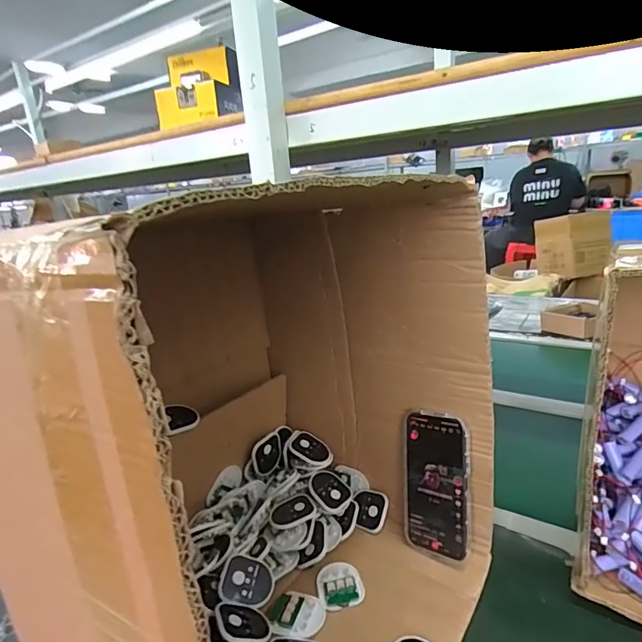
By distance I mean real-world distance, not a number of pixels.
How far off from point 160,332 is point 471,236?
0.35 m

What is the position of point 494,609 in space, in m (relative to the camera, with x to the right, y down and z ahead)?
(0.181, 0.300, 0.461)

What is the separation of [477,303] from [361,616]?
1.130ft

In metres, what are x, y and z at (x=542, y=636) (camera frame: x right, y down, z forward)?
(0.218, 0.310, 0.436)

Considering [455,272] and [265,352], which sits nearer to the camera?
[455,272]

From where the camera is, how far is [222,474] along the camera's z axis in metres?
0.57

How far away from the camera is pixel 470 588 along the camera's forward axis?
1.574 ft

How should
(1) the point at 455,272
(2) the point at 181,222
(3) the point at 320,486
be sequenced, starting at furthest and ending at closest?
(3) the point at 320,486
(2) the point at 181,222
(1) the point at 455,272

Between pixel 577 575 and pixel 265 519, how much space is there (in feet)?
1.15

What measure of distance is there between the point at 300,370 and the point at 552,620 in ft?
1.32

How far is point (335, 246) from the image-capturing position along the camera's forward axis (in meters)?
0.54

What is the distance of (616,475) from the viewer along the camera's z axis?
0.50 metres

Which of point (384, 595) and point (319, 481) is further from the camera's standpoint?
point (319, 481)

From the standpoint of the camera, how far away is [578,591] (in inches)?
17.76

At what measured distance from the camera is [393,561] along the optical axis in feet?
1.70

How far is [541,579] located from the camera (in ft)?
1.61

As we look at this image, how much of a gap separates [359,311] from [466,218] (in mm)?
188

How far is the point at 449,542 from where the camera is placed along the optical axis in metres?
0.51

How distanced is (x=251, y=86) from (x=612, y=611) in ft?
2.36

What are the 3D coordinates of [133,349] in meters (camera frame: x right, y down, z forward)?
(-0.062, 0.009, 0.146)

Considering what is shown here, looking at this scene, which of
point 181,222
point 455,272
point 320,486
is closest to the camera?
point 455,272

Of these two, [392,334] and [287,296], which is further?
[287,296]

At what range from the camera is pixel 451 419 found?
0.50 meters
